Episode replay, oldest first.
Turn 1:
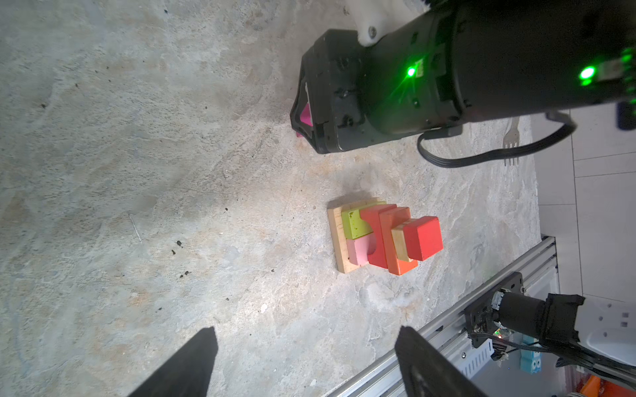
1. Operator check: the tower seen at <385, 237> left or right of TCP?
Right.
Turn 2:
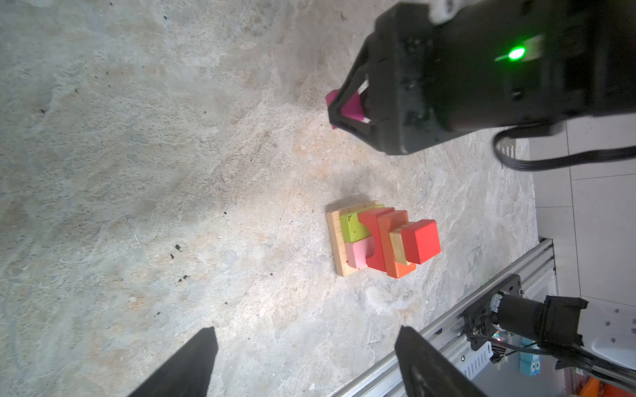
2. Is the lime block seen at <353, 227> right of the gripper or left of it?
Right.
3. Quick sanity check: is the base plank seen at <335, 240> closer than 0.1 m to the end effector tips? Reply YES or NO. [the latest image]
NO.
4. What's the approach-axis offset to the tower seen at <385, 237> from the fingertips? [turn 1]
0.129 m.
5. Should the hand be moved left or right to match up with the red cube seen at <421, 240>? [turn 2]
Right.
